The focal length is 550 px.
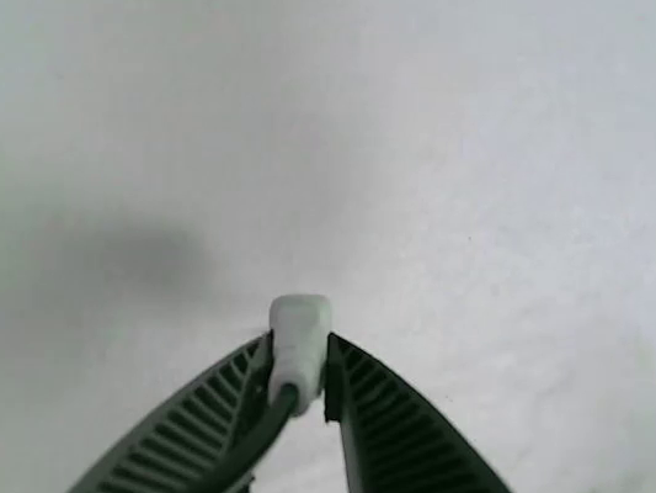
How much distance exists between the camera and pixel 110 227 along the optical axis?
6.21 inches

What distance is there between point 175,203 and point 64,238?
0.104 ft

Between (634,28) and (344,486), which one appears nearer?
(344,486)

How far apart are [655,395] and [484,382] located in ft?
0.200

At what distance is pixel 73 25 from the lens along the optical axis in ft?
0.535

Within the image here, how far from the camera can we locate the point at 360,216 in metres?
0.173

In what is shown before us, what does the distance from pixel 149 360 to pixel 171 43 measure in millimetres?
94

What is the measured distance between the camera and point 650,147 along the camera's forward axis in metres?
0.198

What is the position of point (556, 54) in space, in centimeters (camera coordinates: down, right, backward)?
(-6.6, 7.9, -19.4)

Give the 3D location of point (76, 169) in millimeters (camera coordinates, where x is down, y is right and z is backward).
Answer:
(-22, -71, -158)

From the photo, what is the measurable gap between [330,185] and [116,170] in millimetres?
63

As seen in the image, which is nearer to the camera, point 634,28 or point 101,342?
point 101,342

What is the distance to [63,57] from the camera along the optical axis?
0.529 ft

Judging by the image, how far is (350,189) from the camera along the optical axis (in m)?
0.173

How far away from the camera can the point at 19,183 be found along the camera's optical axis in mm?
155

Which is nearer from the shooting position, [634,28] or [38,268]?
[38,268]

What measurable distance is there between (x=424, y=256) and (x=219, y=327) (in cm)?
6.6

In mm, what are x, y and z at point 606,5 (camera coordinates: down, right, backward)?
(-86, 99, -201)

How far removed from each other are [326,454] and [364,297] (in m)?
0.047

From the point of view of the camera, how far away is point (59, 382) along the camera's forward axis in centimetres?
15.0

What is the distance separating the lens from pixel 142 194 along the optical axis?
0.527 ft
